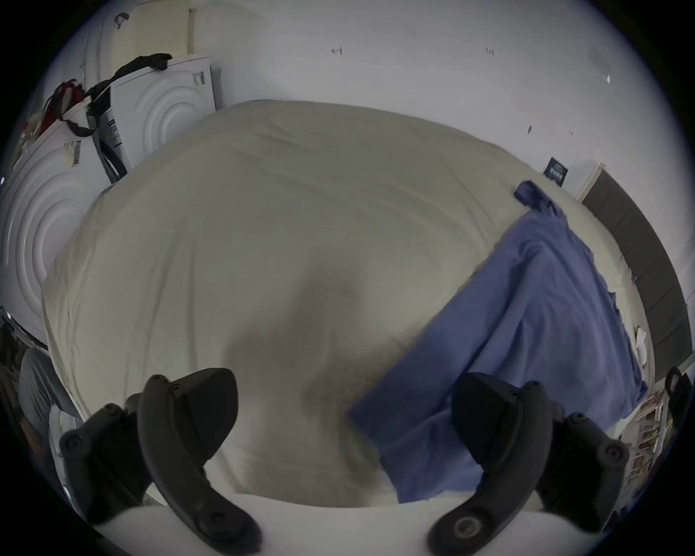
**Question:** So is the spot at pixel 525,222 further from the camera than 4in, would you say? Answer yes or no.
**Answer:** yes

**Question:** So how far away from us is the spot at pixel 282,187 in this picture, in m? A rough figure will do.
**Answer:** 0.23m

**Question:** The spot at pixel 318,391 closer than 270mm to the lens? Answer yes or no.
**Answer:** yes

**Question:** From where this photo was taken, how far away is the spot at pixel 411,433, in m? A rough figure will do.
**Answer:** 0.10m

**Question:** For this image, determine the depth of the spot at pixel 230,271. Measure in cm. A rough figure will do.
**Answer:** 16cm

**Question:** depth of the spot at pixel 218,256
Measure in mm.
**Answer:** 170mm

